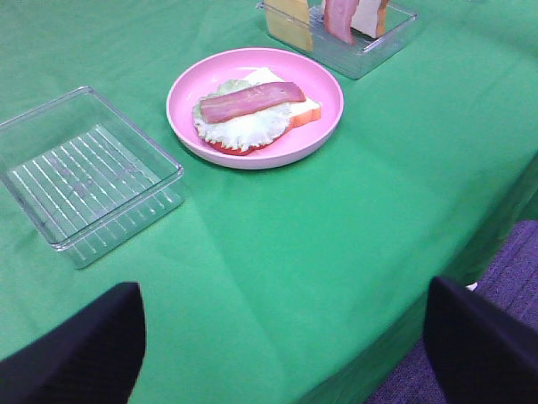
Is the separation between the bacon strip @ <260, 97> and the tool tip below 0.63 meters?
yes
